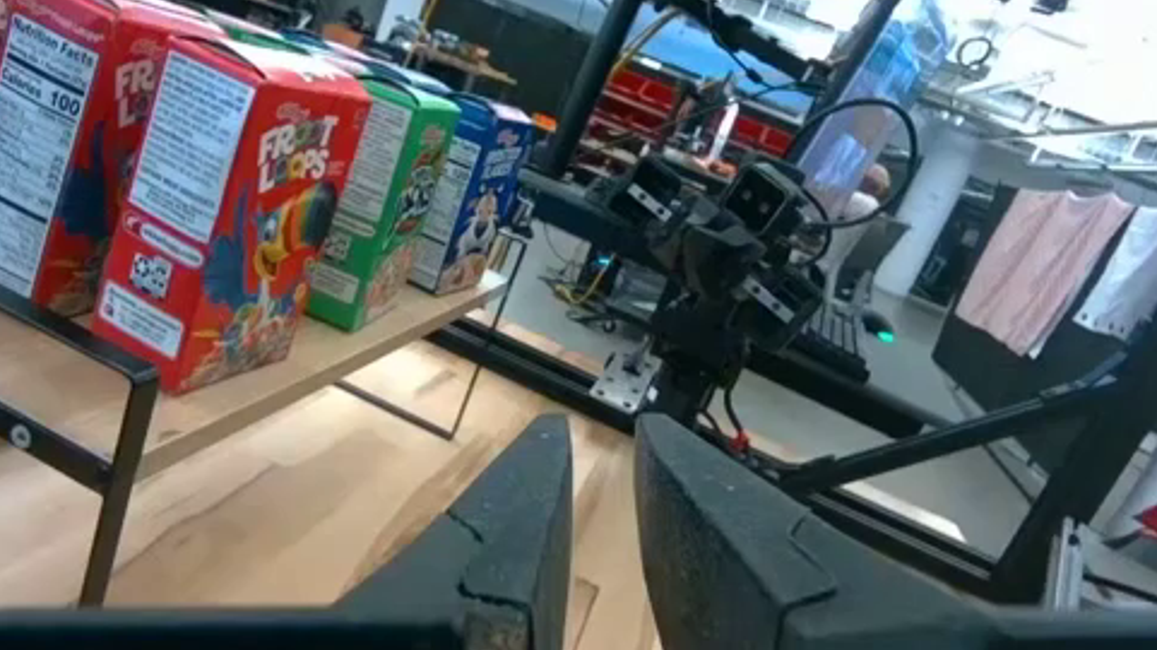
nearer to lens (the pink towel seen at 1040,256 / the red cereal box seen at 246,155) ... the red cereal box
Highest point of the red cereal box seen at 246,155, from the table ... 272 millimeters
